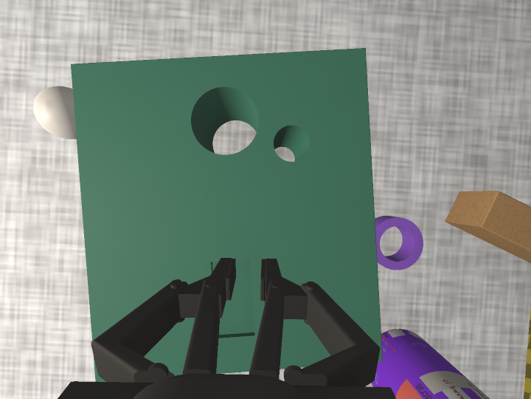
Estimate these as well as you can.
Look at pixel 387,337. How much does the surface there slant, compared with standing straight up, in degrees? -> 0
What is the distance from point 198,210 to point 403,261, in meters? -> 0.185
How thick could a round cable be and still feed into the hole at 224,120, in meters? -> 0.045
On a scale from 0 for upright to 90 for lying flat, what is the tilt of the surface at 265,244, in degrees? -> 90
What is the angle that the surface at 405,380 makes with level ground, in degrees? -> 90
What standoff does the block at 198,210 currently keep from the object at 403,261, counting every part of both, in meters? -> 0.020
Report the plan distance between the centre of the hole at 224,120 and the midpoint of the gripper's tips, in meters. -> 0.091
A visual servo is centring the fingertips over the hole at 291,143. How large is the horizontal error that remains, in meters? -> 0.080
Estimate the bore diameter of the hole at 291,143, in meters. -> 0.024
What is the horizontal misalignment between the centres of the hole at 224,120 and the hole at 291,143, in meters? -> 0.047
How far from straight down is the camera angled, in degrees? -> 1
